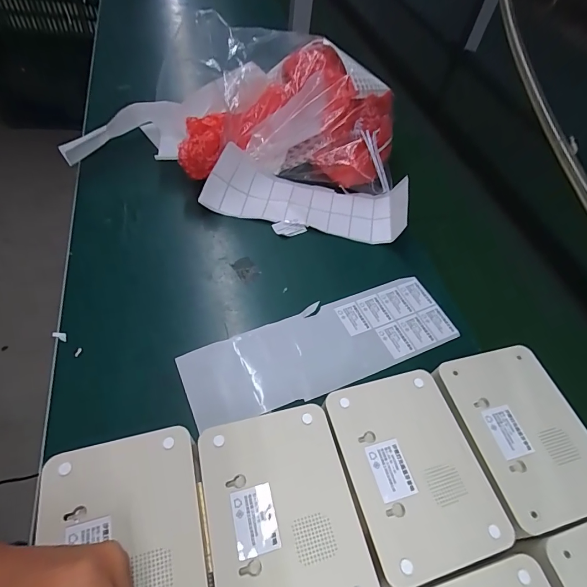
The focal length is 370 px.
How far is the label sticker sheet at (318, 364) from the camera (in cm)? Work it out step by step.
Edge pixels: (188, 402), (438, 305)
Physical size ≈ 29.2 cm
Size in pixels = √((438 - 188)² + (402 - 305)²) = 268 px
Depth = focal length · physical size / size in pixels = 370 · 29.2 / 268 = 40.3 cm
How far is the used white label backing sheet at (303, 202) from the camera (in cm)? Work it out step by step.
Edge pixels: (206, 179), (407, 216)
Physical size ≈ 28.3 cm
Size in pixels = √((407 - 206)² + (216 - 179)²) = 204 px
Depth = focal length · physical size / size in pixels = 370 · 28.3 / 204 = 51.3 cm
